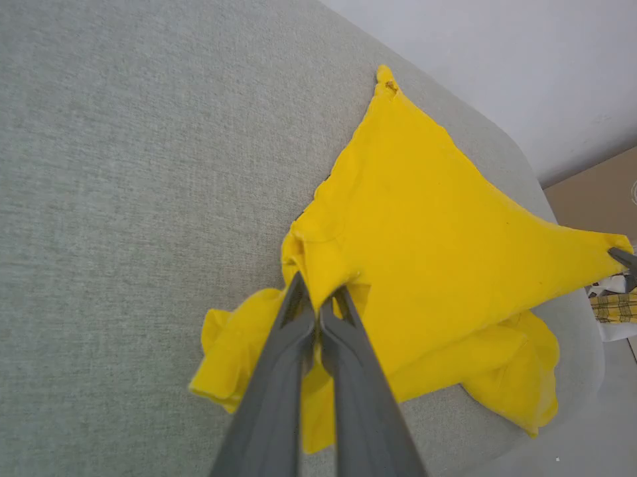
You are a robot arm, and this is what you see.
What is the true 3D distance from point [373, 314] to point [277, 207]?
A: 6.3 centimeters
B: 9.1 centimeters
B
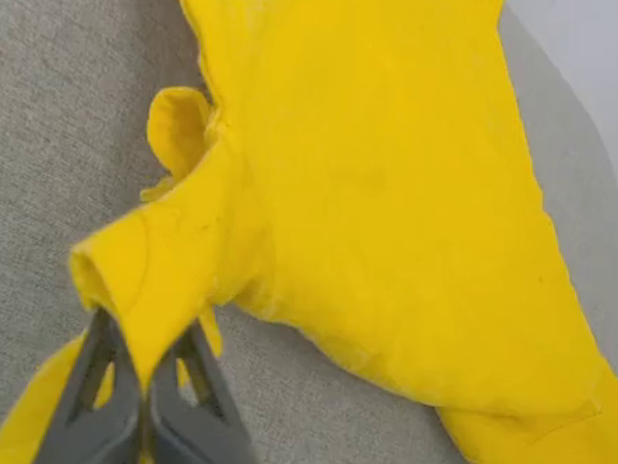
What is the true 3D distance from point [433, 255] to point [590, 382]?
A: 12.7 centimeters
B: 5.9 centimeters
A
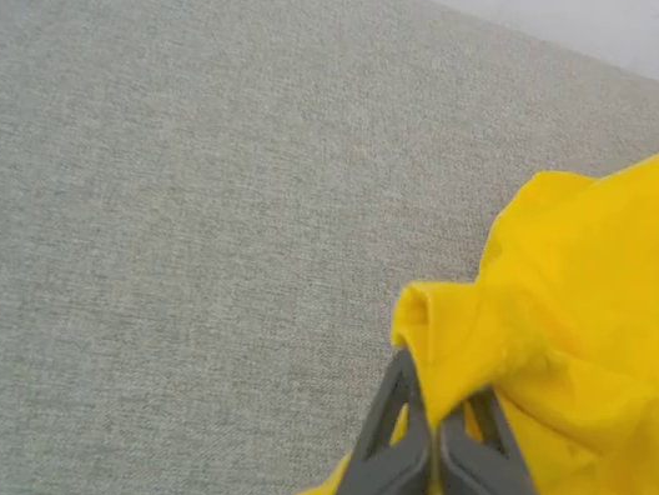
What is the true 3D distance from point [330, 375] to point [463, 43]?
A: 6.2 centimeters
B: 22.2 centimeters
C: 11.7 centimeters
D: 3.3 centimeters
B
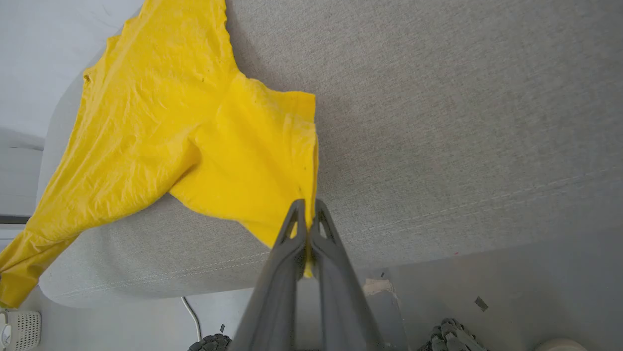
What is the true 3D distance from point [129, 67] to point [101, 139]?
A: 22.0 centimeters
B: 10.1 centimeters
C: 104.6 centimeters
D: 47.9 centimeters
B
